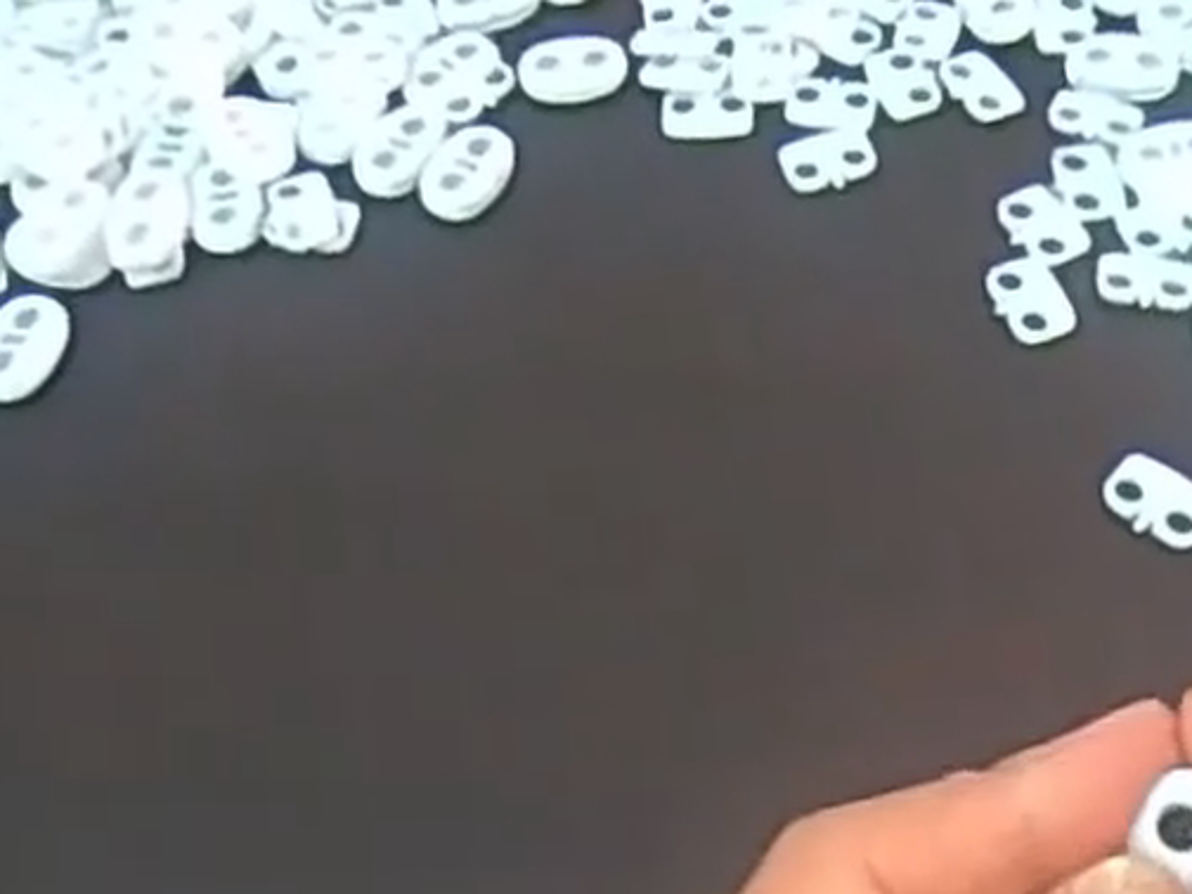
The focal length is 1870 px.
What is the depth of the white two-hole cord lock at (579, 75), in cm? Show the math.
Endpoints: (517, 79), (629, 63)
Physical size: about 2.4 cm
Apparent size = sqrt((629 - 517)^2 + (79 - 63)^2) = 113 px
Depth = focal length * physical size / apparent size = 1870 * 2.4 / 113 = 39.7 cm
